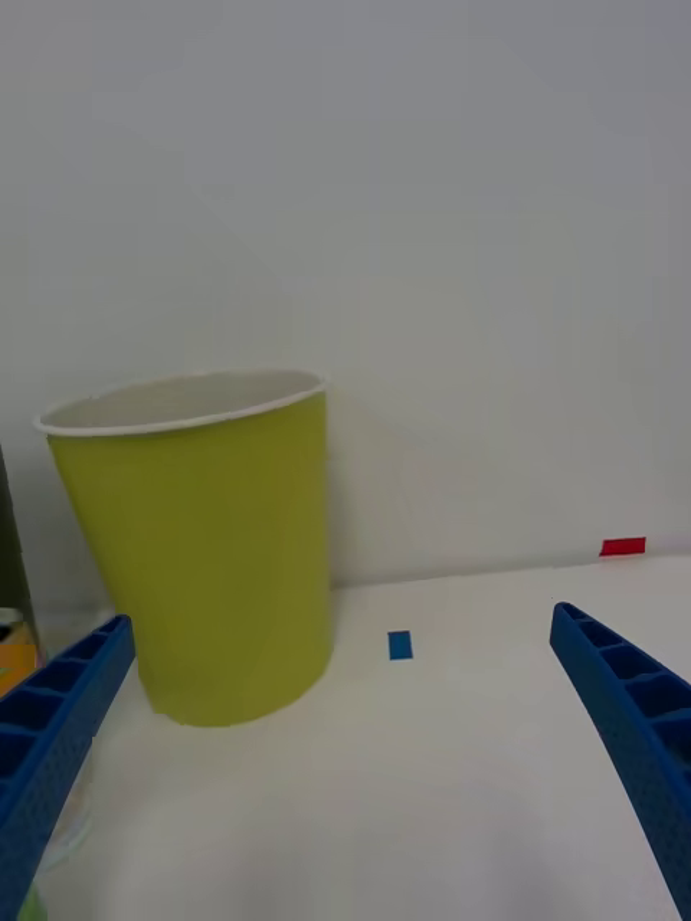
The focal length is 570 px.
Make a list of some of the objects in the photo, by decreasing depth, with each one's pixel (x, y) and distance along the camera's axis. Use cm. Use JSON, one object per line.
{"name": "red tape piece", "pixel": [624, 546], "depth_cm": 57.7}
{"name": "blue tape square", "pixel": [399, 642], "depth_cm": 47.9}
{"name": "yellow-green paper cup", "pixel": [199, 501], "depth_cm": 33.4}

